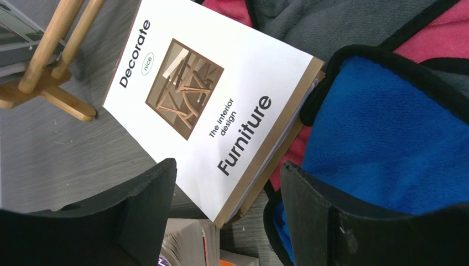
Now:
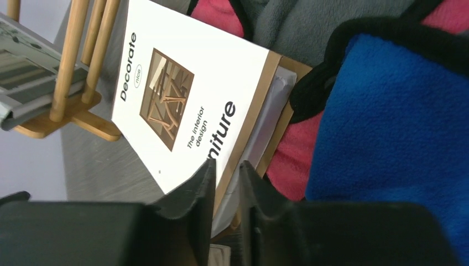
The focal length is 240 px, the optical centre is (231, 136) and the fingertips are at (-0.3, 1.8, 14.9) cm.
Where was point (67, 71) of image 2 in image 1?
[52, 41]
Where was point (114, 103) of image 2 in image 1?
[110, 88]
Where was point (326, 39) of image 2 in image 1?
[322, 55]
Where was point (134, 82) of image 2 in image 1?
[142, 69]
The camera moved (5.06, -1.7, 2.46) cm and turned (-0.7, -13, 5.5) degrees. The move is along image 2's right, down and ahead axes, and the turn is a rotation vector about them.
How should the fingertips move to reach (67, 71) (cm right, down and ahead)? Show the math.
Same point in image 1: (52, 41)
Lens distortion: small
With the camera's turn undone = (52, 41) rotated by (0.7, 13, -5.5) degrees = (118, 63)
Parallax in x = 118 - 67 = 51 px
Pixels from centre = 118 - 231 = -113 px
Depth = (focal length * move right - pixels from centre * move ahead) / parallax = (240 * 5.06 - (-113) * 2.46) / 51 = (1214.4 - (-277.98)) / 51 = 1492.38 / 51 = 29.3 cm
Right of the camera: about -20.3 cm
Down from the camera: about -7.9 cm
From the fingertips = (right, down, depth) - fingertips = (-20.3, -7.9, 29.3) - (-0.3, 1.8, 14.9) = (-20.0, -9.7, 14.4) cm
If I closed now, would that point be between the fingertips? no
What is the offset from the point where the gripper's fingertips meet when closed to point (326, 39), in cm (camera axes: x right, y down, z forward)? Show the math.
Same point in image 1: (322, 55)
Lens distortion: small
With the camera's turn undone = (322, 55) rotated by (0.7, 13, -5.5) degrees = (382, 29)
Parallax in x = 382 - 326 = 56 px
Pixels from centre = 382 - 231 = 151 px
Depth = (focal length * move right - pixels from centre * move ahead) / parallax = (240 * 5.06 - 151 * 2.46) / 56 = (1214.4 - 371.46) / 56 = 842.94 / 56 = 15.1 cm
Right of the camera = (x - centre x) * depth / focal length = (326 - 231) * 15.1 / 240 = 6.0 cm
Down from the camera = (y - centre y) * depth / focal length = (39 - 136) * 15.1 / 240 = -6.1 cm
From the fingertips = (right, down, depth) - fingertips = (6.0, -6.1, 15.1) - (-0.3, 1.8, 14.9) = (6.3, -7.9, 0.2) cm
If I closed now, would that point be between the fingertips? no
